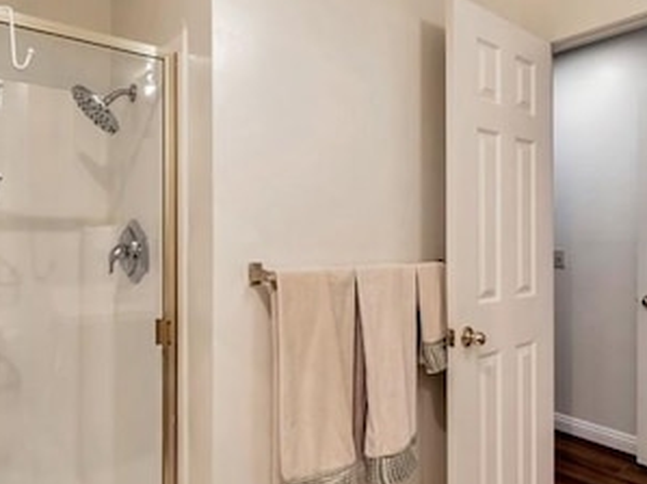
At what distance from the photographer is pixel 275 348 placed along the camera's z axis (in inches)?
52.1

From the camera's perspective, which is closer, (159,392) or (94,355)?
(159,392)

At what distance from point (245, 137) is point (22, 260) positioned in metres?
1.10

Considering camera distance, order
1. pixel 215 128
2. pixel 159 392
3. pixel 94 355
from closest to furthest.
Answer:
pixel 215 128, pixel 159 392, pixel 94 355

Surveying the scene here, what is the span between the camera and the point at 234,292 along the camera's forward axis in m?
1.32

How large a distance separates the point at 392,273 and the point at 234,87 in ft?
2.28

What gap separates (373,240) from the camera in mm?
1600

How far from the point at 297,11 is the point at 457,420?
4.33 feet

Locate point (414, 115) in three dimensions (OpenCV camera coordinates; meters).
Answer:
(0.31, -0.43, 1.74)

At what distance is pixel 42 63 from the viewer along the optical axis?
1.67 metres

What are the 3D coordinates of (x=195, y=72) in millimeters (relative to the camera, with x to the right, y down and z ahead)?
(-341, -452, 1382)

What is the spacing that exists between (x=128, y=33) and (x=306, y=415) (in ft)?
4.90

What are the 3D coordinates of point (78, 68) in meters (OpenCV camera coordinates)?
(-0.78, -0.55, 1.66)

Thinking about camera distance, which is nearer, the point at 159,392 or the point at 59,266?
the point at 159,392

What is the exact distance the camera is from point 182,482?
1.44 meters

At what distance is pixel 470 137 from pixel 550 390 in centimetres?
112

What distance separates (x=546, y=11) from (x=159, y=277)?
1811 millimetres

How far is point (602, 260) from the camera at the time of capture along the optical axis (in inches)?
114

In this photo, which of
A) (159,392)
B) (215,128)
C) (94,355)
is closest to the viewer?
(215,128)

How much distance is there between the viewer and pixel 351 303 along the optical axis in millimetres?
1453

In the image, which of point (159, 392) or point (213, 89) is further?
point (159, 392)

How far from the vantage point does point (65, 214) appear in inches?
76.0

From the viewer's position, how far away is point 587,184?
9.76 ft
